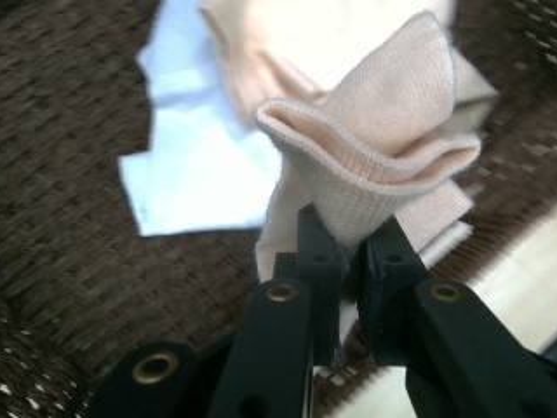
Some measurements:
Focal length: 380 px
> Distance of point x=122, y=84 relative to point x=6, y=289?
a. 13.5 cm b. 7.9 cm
a
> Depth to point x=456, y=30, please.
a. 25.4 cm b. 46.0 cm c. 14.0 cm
a
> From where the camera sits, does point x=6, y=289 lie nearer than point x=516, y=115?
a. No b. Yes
b
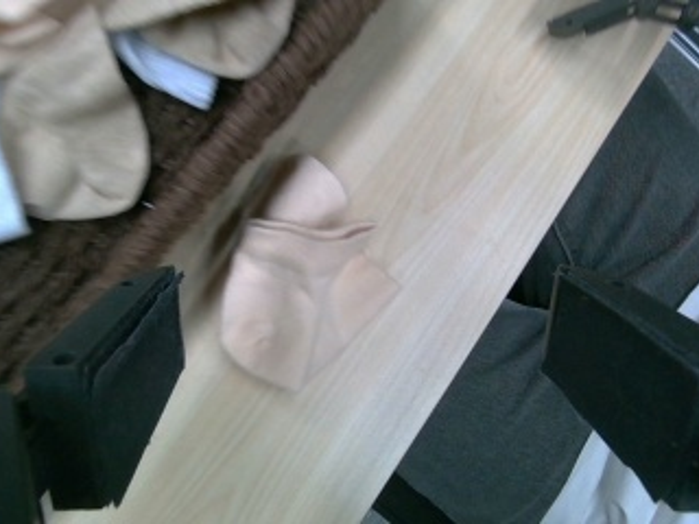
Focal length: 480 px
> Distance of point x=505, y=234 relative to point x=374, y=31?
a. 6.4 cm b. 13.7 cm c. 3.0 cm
b
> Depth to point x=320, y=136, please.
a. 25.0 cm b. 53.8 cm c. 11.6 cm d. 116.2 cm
a
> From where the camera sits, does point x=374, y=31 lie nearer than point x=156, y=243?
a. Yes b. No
b
